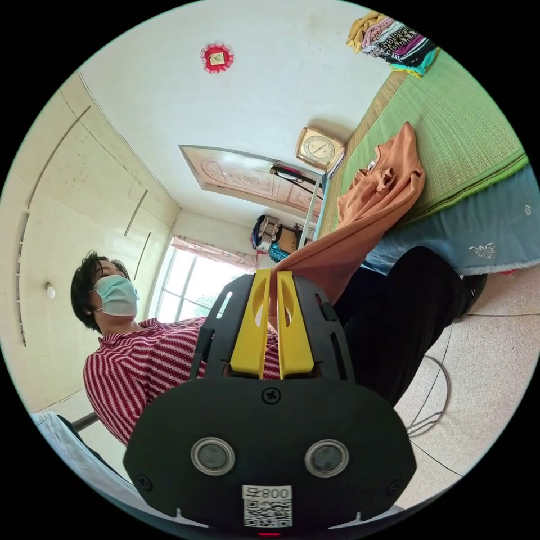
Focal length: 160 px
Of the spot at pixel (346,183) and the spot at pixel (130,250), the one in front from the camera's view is the spot at pixel (346,183).
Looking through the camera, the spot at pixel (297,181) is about five feet away.
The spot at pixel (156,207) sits eight feet from the camera.
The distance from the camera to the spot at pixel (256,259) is ten feet.
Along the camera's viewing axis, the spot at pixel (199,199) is eight feet out.
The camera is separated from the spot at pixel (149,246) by eight feet.
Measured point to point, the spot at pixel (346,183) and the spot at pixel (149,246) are eleven feet apart.
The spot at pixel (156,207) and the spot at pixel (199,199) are three feet apart.
